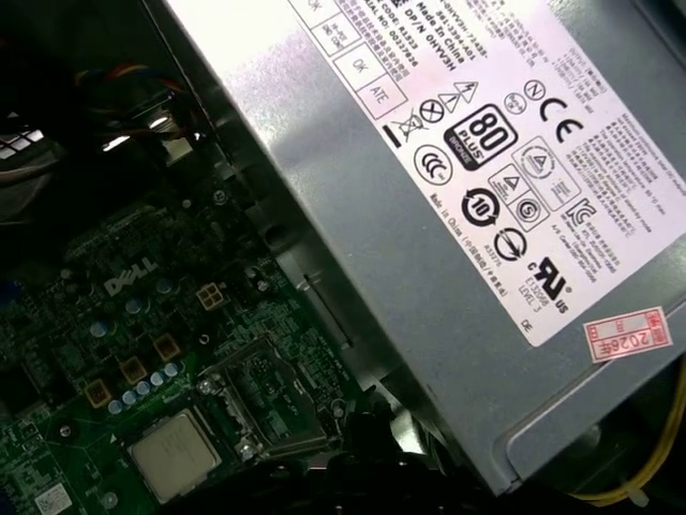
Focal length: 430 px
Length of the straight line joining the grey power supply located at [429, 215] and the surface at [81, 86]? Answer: 0.131m
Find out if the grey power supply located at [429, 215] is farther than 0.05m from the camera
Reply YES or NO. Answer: YES
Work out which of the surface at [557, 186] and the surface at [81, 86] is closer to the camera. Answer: the surface at [557, 186]
